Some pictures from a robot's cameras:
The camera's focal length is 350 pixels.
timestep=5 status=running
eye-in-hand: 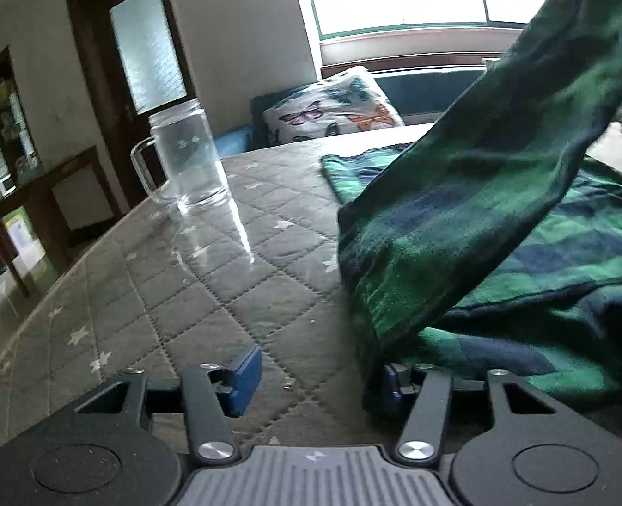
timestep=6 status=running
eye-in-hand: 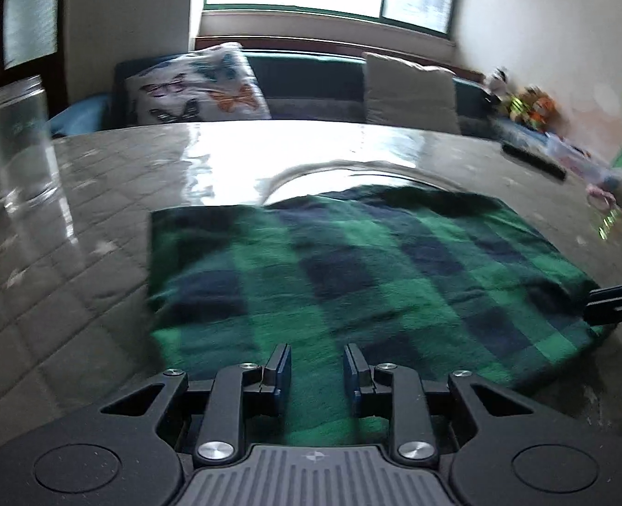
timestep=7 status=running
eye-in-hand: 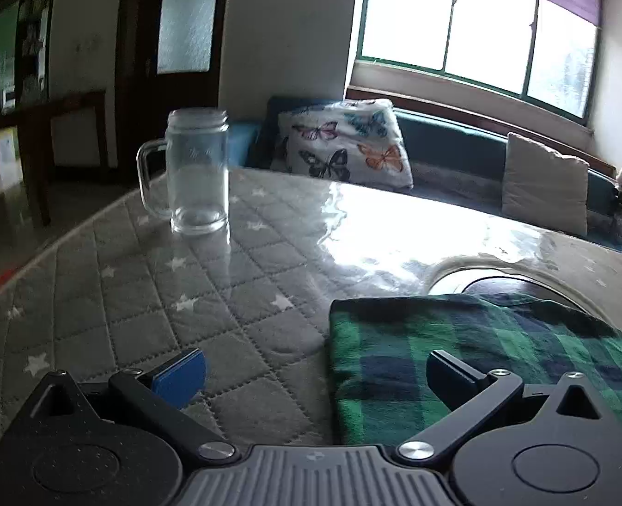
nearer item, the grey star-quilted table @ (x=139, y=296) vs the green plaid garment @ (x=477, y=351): The green plaid garment
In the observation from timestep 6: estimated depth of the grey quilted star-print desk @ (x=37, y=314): 0.18 metres
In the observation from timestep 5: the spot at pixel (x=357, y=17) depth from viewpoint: 2.25 metres
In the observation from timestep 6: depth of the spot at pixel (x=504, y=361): 0.17 metres
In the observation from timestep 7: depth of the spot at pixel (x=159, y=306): 0.29 metres
